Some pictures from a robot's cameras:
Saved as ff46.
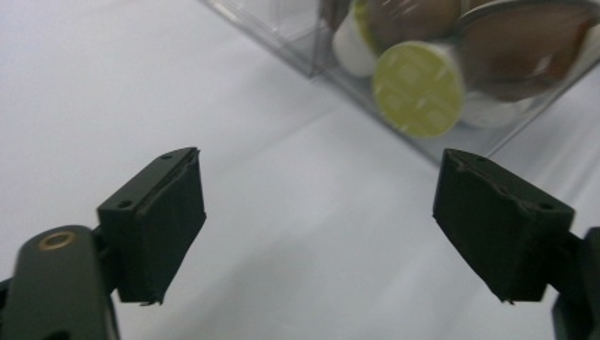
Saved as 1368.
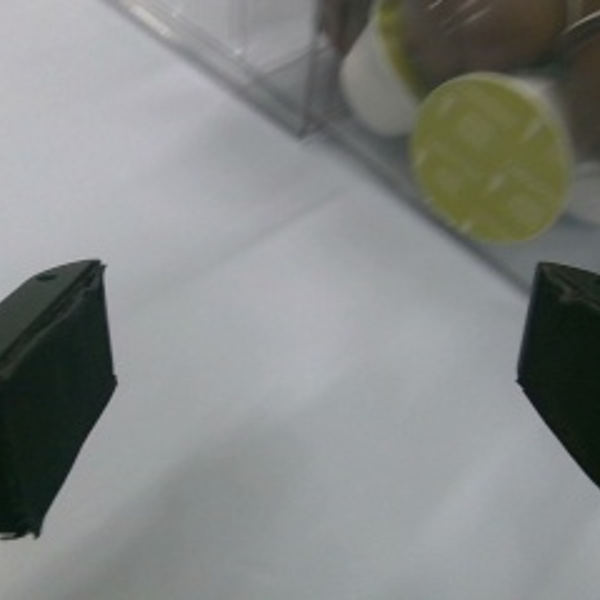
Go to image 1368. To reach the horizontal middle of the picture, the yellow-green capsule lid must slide left.
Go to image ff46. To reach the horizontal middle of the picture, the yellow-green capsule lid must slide left.
